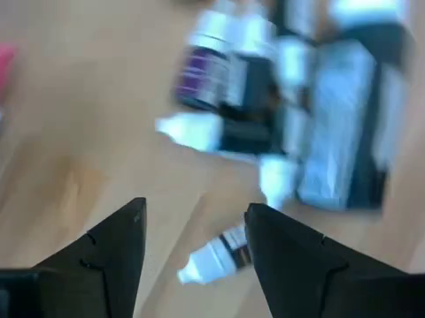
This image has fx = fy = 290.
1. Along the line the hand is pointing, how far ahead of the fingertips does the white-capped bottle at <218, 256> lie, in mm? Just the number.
13
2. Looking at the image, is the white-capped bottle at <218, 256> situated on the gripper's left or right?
right
